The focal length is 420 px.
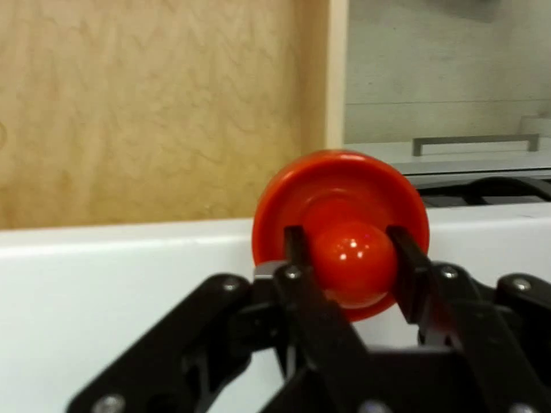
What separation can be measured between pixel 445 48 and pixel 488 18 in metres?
0.132

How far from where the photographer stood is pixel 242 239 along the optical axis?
0.232 metres

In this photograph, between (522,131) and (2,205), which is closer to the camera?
(2,205)

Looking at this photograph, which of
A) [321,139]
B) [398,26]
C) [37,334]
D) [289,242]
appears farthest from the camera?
[398,26]

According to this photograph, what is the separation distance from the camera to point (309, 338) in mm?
91

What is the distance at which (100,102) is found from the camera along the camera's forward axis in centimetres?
35.8

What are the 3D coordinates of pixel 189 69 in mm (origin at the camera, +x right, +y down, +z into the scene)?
(-74, -119, 362)

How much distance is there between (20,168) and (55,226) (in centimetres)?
5.9

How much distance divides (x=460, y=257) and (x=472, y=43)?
109.3 cm

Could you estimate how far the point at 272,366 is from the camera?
246 millimetres

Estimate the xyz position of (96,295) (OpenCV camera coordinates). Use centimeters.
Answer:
(-9.8, 4.9, 22.9)

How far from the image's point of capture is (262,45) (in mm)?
366

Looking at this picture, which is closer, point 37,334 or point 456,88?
point 37,334

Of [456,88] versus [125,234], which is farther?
[456,88]

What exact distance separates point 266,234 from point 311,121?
18.7 centimetres

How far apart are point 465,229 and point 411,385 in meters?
0.179

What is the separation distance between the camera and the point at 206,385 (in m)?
0.102

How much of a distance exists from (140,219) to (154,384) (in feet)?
1.055

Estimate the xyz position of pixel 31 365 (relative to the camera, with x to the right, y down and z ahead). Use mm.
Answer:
(-137, 90, 233)

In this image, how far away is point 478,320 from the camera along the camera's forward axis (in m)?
0.098

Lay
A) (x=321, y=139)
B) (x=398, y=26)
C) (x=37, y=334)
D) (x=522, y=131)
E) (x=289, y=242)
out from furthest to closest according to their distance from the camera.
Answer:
1. (x=522, y=131)
2. (x=398, y=26)
3. (x=321, y=139)
4. (x=37, y=334)
5. (x=289, y=242)

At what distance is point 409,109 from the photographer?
3.837ft

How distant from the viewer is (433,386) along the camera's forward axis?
8.6 cm
